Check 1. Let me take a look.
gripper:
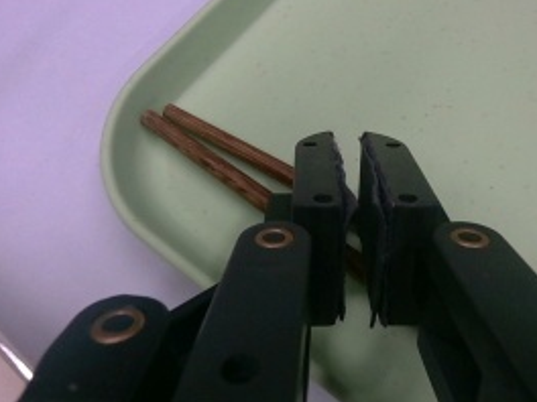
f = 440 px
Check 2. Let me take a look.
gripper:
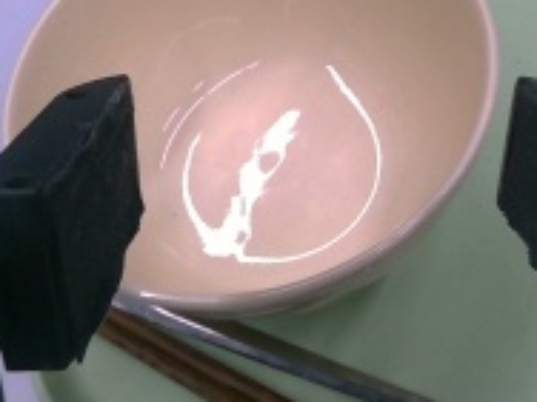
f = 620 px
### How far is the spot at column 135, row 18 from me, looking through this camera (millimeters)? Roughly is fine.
About 185 mm.

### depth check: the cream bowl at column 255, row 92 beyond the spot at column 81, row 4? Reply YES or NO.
YES

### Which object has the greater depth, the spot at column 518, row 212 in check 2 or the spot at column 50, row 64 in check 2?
The spot at column 50, row 64 in check 2, it's more distant.

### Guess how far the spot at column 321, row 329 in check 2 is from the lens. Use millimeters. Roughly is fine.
It's 183 mm away.

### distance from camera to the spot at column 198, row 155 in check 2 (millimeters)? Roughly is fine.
Roughly 200 mm from the viewpoint.

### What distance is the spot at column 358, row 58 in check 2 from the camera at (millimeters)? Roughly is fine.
Roughly 191 mm.

